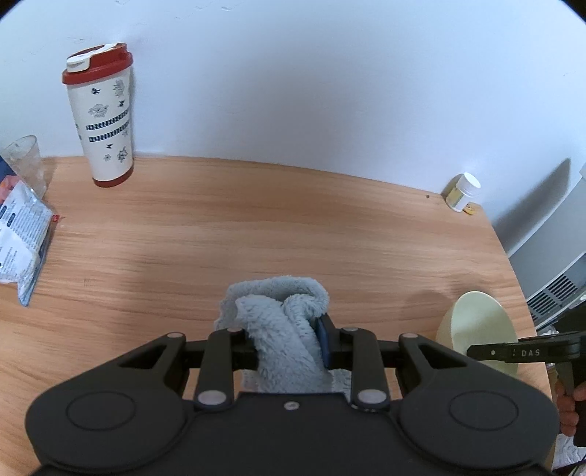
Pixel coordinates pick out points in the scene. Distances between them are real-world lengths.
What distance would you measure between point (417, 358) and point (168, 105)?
0.387 m

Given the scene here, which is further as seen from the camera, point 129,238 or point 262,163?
point 262,163

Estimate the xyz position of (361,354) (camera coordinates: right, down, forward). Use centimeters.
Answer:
(2.1, 3.2, 7.9)

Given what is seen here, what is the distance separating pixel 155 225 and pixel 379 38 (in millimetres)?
358

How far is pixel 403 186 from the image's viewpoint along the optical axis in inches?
17.83

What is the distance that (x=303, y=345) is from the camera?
10.8 cm

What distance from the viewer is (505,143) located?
1.199ft

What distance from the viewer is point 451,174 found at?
43.4cm

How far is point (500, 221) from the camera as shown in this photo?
0.547 metres

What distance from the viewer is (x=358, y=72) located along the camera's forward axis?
0.954ft

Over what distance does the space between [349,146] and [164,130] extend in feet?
0.902

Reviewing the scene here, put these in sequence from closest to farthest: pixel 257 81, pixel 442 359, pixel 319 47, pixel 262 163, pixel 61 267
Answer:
pixel 442 359 < pixel 61 267 < pixel 319 47 < pixel 257 81 < pixel 262 163

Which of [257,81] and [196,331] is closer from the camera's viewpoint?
[196,331]

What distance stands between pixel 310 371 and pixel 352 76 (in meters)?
0.341

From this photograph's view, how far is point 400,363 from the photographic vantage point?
86mm

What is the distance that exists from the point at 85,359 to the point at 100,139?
0.807 ft

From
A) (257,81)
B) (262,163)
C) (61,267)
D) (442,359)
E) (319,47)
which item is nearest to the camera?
(442,359)

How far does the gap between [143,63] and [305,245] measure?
31.8 cm

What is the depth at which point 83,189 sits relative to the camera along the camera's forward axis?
11.70 inches

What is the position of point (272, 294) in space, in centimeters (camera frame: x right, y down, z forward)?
(-1.2, 2.2, 13.9)

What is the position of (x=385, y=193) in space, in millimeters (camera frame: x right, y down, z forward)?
(148, -94, 427)

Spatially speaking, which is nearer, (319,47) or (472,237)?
(319,47)

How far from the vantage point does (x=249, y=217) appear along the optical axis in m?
0.333
